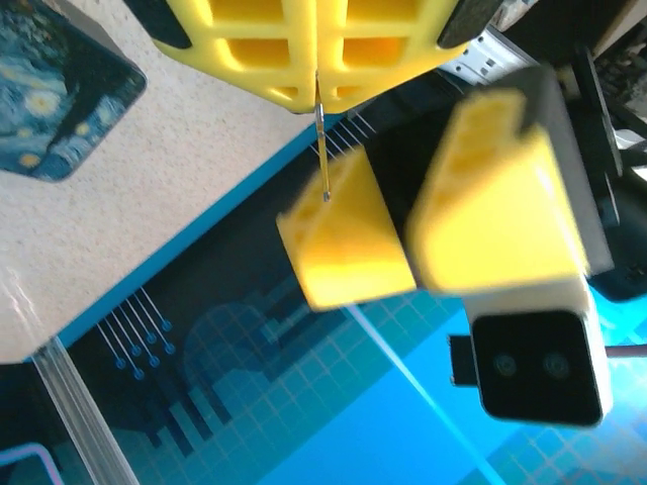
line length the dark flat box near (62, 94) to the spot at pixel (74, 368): 63.6 cm.
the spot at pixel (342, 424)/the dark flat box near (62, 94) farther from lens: The spot at pixel (342, 424).
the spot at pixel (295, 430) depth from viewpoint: 67.0 cm.
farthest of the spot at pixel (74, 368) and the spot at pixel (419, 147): The spot at pixel (74, 368).
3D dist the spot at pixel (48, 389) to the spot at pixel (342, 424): 53.8 cm.
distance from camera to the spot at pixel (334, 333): 69.8 cm.
